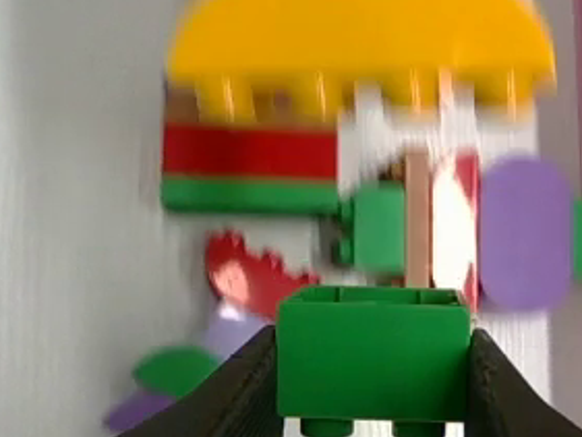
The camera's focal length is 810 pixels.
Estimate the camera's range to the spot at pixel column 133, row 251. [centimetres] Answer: 32.5
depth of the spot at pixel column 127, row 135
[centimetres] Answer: 33.2
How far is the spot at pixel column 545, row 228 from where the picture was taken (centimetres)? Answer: 30.7
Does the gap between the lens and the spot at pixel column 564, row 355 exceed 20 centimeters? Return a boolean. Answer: true
